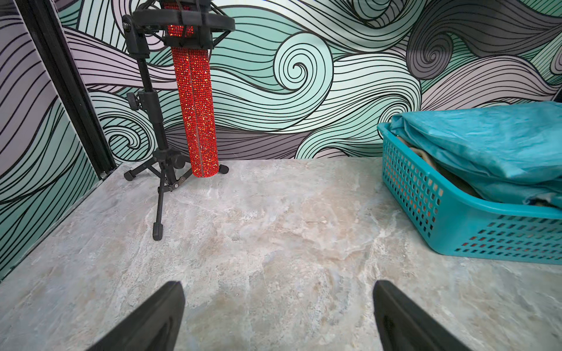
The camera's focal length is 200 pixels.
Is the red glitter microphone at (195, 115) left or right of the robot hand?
Left

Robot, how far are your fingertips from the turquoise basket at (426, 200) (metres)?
About 0.272 m

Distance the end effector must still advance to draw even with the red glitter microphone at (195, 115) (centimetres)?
About 20.4 cm

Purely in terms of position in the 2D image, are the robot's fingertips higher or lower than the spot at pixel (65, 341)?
Higher

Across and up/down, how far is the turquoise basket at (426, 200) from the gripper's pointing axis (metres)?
Right by 0.205 m and down by 0.063 m

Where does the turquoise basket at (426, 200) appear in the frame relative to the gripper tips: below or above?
Above

